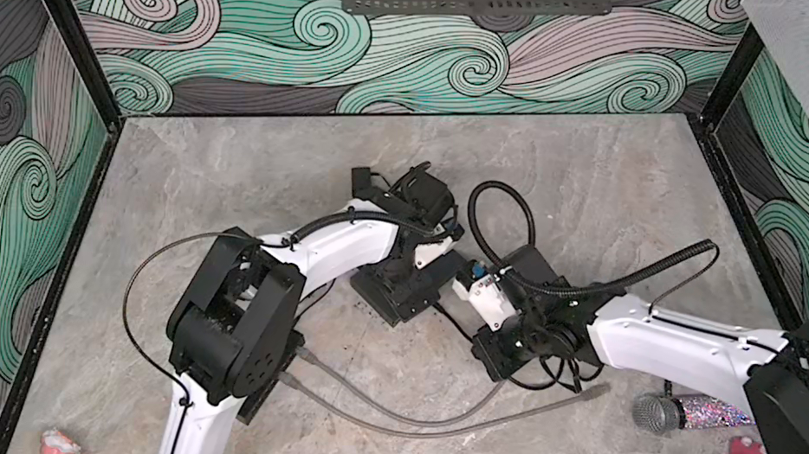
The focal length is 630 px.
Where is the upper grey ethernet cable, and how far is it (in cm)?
(363, 393), 88.6 cm
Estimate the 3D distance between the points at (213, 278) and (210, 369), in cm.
7.9
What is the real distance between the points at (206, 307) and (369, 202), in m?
0.229
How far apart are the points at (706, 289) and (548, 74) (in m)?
0.481
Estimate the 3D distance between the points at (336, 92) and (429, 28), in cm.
23.5
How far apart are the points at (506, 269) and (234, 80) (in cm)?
75.3
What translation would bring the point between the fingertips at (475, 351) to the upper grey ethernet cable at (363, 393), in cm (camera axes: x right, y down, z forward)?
-15.9, 5.6, -1.3
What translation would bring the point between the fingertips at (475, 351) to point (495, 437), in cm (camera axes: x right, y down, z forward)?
2.0, 10.2, -4.9
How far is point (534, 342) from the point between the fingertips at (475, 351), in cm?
17.4
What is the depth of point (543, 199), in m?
1.124
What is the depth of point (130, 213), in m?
1.094
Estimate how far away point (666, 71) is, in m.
1.233
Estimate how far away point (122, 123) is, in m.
1.257
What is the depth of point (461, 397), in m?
0.885
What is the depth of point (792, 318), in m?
1.020
